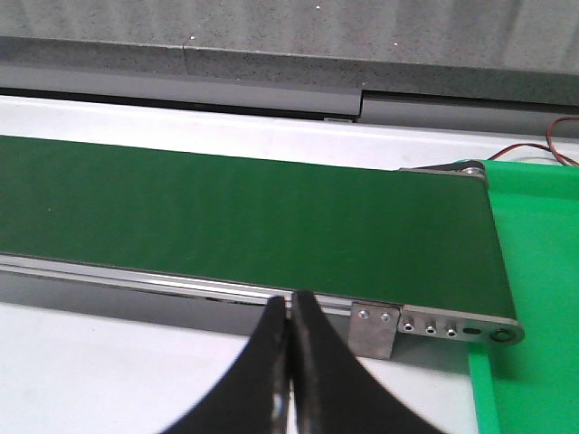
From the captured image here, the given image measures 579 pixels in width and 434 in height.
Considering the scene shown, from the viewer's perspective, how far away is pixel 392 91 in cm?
52.2

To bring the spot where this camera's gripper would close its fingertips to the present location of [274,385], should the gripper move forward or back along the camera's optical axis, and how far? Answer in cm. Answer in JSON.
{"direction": "back", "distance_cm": 4.2}

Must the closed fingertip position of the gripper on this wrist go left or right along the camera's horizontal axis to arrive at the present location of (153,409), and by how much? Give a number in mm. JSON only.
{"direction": "left", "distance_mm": 96}

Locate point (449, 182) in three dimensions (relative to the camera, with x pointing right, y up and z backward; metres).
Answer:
(0.131, 0.021, -0.373)

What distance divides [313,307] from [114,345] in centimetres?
28.6

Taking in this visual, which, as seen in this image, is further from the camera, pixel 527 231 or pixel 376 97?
pixel 376 97

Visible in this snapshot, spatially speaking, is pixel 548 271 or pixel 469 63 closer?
pixel 548 271

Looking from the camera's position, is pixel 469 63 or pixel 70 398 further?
pixel 469 63

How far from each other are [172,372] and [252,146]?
0.274 meters

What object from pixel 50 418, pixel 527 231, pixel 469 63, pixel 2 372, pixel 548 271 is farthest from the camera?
pixel 469 63

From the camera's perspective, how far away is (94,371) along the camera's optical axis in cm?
32.5

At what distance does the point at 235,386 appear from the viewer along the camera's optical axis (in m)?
0.074

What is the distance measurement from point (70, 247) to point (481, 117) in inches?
17.45

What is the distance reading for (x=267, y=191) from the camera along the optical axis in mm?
371

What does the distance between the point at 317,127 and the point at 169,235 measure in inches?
10.56

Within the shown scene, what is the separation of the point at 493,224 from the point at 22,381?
1.198 ft

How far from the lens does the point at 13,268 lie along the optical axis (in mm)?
321

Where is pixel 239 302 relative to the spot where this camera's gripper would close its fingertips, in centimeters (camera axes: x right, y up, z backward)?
(-4.0, -3.7, -20.4)

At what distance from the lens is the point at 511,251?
395mm

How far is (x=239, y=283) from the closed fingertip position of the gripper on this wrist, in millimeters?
194

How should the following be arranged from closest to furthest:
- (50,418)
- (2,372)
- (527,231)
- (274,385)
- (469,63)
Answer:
(274,385) → (50,418) → (2,372) → (527,231) → (469,63)

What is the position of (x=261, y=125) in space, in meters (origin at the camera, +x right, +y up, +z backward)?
(-0.038, 0.102, -0.548)

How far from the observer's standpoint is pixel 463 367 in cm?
32.1

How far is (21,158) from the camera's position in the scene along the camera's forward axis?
40.5 cm

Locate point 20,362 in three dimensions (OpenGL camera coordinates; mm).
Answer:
(-202, -114, -331)

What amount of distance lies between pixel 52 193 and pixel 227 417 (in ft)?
1.187

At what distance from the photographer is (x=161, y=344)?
1.118 feet
